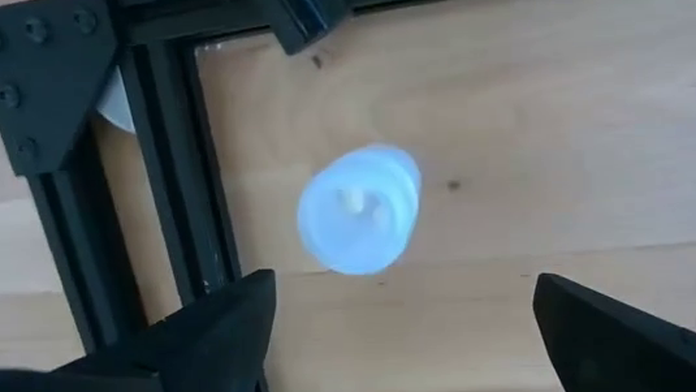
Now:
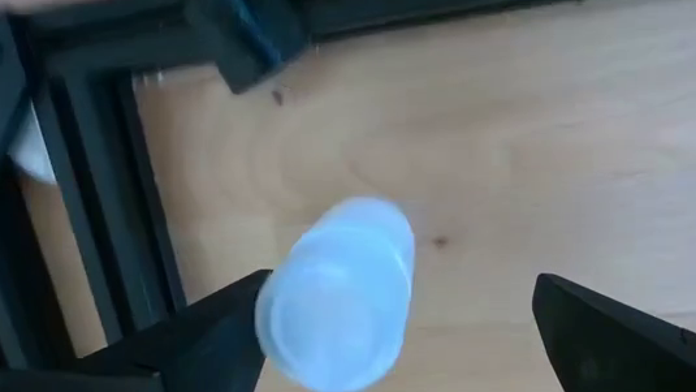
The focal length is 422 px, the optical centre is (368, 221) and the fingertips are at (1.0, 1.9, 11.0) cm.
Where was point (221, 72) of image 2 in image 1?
[278, 37]
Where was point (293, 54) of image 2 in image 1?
[334, 23]
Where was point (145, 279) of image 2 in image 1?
[205, 219]
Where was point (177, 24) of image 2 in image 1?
out of view
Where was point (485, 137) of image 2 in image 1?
[491, 96]
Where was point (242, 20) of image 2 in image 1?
out of view
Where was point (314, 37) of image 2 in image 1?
[354, 8]
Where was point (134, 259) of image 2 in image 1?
[197, 202]
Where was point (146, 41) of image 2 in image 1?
[214, 13]
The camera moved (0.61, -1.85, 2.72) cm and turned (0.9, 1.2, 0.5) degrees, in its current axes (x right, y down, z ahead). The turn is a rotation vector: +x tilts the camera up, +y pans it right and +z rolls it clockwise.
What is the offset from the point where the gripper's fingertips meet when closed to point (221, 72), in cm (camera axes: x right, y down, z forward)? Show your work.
Match in image 1: (278, 37)
Lens distortion: small
With the camera's turn undone = (278, 37) rotated by (-0.9, -1.2, -0.5) degrees = (268, 45)
Disparity in x = 268 − 221 = 47 px
Pixels from centre = 268 − 368 = -100 px
Depth = (focal length × move right − pixels from centre × move ahead) / disparity = (422 × 0.61 − (-100) × 2.72) / 47 = (257.42 − (-272)) / 47 = 529.42 / 47 = 11.3 cm
Right of the camera = (x − centre x) × depth / focal length = (221 − 368) × 11.3 / 422 = -3.9 cm
Down from the camera = (y − centre y) × depth / focal length = (72 − 221) × 11.3 / 422 = -4.0 cm
Offset = (right, down, depth) − fingertips = (-3.9, -4.0, 11.3) − (1.0, 1.9, 11.0) = (-4.9, -5.9, 0.3) cm
If I closed now, would that point be between the fingertips? no
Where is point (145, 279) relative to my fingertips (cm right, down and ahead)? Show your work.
Match in image 1: (205, 219)
Lens distortion: small
With the camera's turn undone = (205, 219) rotated by (-0.9, -1.2, -0.5) degrees = (195, 227)
Disparity in y = 227 − 279 = -52 px
Pixels from centre = 227 − 221 = 6 px
Depth = (focal length × move down − pixels from centre × move ahead) / disparity = (422 × (-1.85) − 6 × 2.72) / (-52) = (-780.7 − 16.32) / (-52) = -797.02 / (-52) = 15.3 cm
Right of the camera = (x − centre x) × depth / focal length = (145 − 368) × 15.3 / 422 = -8.1 cm
Down from the camera = (y − centre y) × depth / focal length = (279 − 221) × 15.3 / 422 = 2.1 cm
Offset = (right, down, depth) − fingertips = (-8.1, 2.1, 15.3) − (1.0, 1.9, 11.0) = (-9.1, 0.2, 4.3) cm
If I closed now, would that point be between the fingertips? no
